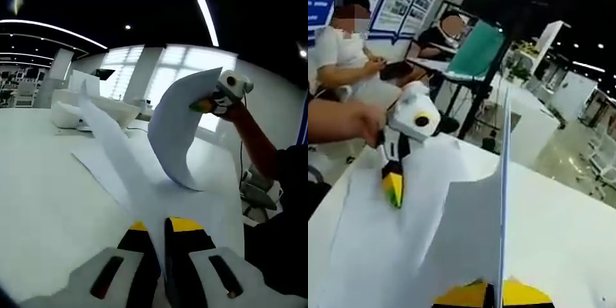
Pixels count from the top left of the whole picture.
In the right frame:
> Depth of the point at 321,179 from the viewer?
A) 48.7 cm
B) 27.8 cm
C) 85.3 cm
A
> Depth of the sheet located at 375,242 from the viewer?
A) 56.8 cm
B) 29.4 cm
B
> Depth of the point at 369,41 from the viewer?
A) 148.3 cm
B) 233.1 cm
B
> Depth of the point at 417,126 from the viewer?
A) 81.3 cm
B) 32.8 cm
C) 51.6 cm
B
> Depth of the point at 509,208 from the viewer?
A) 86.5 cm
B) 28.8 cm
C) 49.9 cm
C
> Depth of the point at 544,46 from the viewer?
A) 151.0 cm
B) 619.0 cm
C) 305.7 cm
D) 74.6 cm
C
